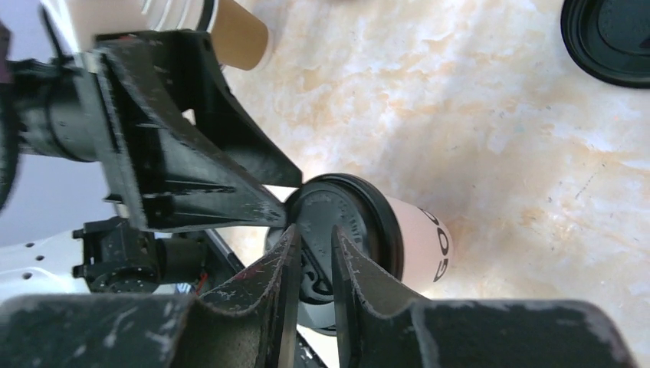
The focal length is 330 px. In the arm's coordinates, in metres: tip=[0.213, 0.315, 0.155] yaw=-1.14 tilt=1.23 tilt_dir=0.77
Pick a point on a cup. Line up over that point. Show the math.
Cup: pixel (400, 235)
Where the gripper would land: (446, 245)
Offset right in the picture ≈ 0.019 m, after correcting for the viewing angle (in raw pixels, the point is left of the landing spot)
Offset up in the picture ≈ 0.000 m
Picture right, in the arm's axes = (cos(yaw), sin(yaw)) = (cos(-1.14), sin(-1.14)) = (0.418, -0.909)
Picture up, in the arm's axes = (-sin(yaw), cos(yaw)) = (0.909, 0.418)
Move = offset right * picture right + offset up * picture up = 0.019 * (0.418, -0.909) + 0.000 * (0.909, 0.418) = (0.008, -0.017) m
New position = tip + move = (0.213, 0.315) + (0.008, -0.017) = (0.221, 0.298) m
Distance to move = sqrt(0.008^2 + (-0.017)^2) = 0.019 m
Lined up before the move (within 0.02 m)? 0.019 < 0.02, so yes
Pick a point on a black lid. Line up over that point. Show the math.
Black lid: pixel (605, 24)
Where the gripper would land: (446, 245)
Offset right in the picture ≈ 0.113 m
Offset up in the picture ≈ 0.119 m
Picture right, in the arm's axes = (cos(yaw), sin(yaw)) = (cos(-1.14), sin(-1.14)) = (0.418, -0.909)
Picture up, in the arm's axes = (-sin(yaw), cos(yaw)) = (0.909, 0.418)
Move = offset right * picture right + offset up * picture up = 0.113 * (0.418, -0.909) + 0.119 * (0.909, 0.418) = (0.155, -0.053) m
New position = tip + move = (0.213, 0.315) + (0.155, -0.053) = (0.368, 0.262) m
Distance to move = sqrt(0.155^2 + (-0.053)^2) = 0.164 m
Lined up before the move (within 0.02 m)? 0.164 >= 0.02, so no
